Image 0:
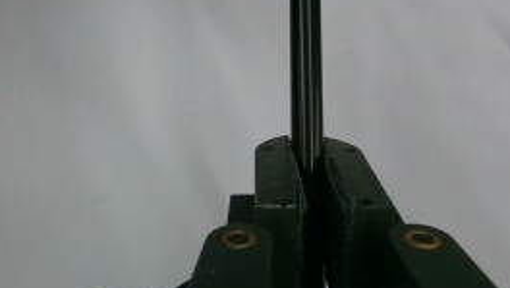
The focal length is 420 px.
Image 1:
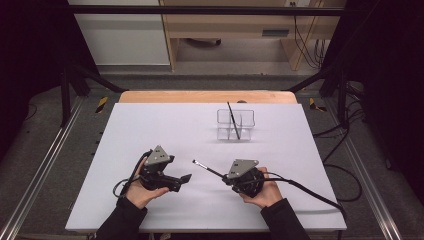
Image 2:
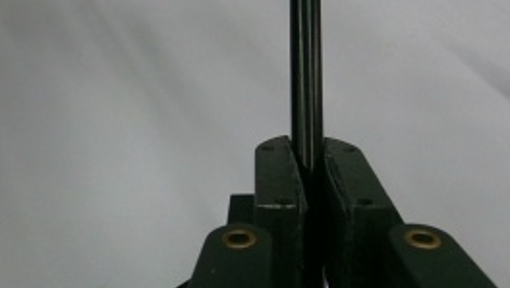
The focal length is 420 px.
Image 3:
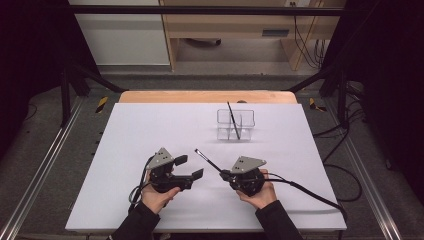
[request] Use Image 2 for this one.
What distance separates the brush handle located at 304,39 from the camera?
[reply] 8.4 cm
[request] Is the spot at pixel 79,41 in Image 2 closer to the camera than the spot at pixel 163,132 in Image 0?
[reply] No
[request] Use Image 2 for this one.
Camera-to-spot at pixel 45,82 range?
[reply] 21.5 cm
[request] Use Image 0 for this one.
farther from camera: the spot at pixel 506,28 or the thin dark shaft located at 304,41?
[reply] The spot at pixel 506,28
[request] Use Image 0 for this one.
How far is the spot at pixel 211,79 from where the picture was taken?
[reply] 19.0 cm
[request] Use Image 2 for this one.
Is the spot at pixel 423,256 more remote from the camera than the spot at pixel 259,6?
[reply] No
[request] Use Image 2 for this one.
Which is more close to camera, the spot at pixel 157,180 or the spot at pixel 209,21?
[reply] The spot at pixel 157,180
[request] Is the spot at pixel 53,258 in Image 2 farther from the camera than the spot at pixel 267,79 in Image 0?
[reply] No
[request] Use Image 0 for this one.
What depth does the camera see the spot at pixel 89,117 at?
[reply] 17.5 cm
